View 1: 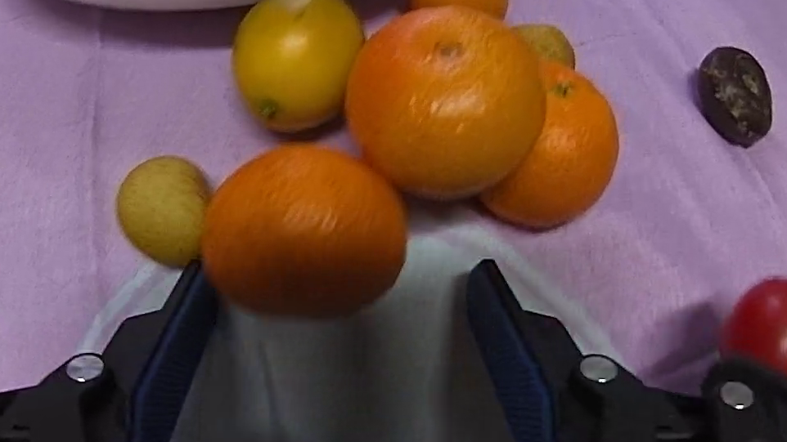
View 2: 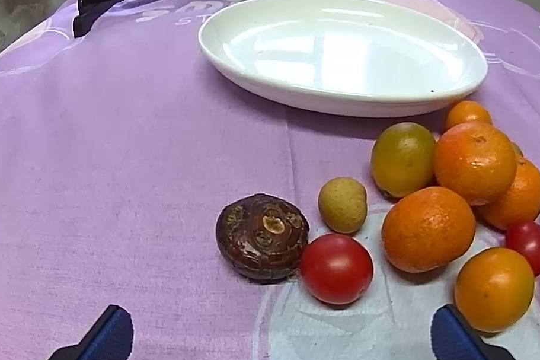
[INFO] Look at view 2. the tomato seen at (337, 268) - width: 3cm
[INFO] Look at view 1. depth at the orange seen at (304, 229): 9cm
